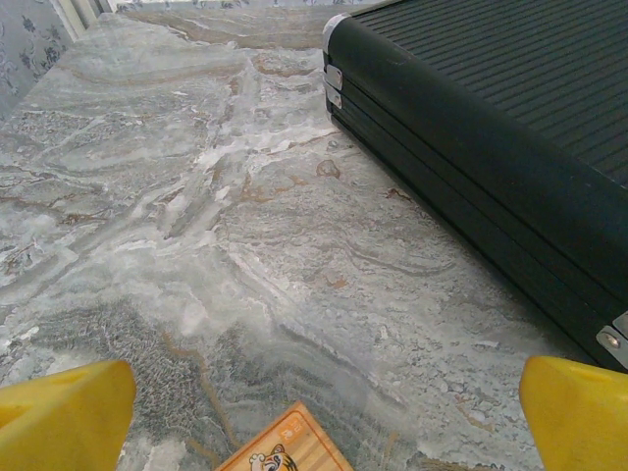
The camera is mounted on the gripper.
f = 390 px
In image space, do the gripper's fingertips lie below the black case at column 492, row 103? Yes.
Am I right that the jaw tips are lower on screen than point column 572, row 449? No.
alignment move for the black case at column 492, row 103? Jog 2.4 inches to the right and 2.2 inches up.
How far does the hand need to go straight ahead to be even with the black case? Around 3.1 inches to go.
